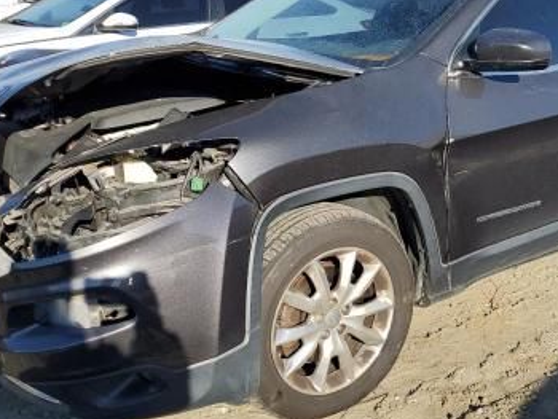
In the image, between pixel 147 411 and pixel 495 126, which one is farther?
pixel 495 126

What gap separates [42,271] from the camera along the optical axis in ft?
7.97

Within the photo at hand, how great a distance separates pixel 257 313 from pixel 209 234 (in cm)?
34

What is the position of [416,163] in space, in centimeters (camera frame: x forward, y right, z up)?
(291, 54, 18)

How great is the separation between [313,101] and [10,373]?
136cm

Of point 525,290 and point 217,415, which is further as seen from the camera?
point 525,290

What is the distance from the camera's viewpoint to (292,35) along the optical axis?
11.9ft

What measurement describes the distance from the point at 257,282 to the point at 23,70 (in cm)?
148

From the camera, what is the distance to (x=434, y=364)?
3.42 m

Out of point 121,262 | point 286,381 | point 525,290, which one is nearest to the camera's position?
point 121,262

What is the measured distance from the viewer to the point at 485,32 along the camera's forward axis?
3.07 meters

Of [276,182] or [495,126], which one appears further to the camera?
[495,126]

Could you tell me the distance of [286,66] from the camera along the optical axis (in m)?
2.83

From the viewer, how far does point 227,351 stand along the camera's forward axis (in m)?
2.56

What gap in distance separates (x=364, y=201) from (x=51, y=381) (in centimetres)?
133

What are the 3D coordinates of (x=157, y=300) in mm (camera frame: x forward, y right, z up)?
(2427, -378, -284)

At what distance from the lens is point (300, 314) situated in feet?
9.45

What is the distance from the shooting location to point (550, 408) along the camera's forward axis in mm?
2995

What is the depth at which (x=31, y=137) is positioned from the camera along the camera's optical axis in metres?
3.06

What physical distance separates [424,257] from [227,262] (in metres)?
0.96

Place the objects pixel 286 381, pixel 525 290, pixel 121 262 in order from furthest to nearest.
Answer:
1. pixel 525 290
2. pixel 286 381
3. pixel 121 262

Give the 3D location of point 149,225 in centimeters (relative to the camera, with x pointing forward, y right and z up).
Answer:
(244, -41, -5)

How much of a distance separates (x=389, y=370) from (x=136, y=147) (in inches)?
56.2
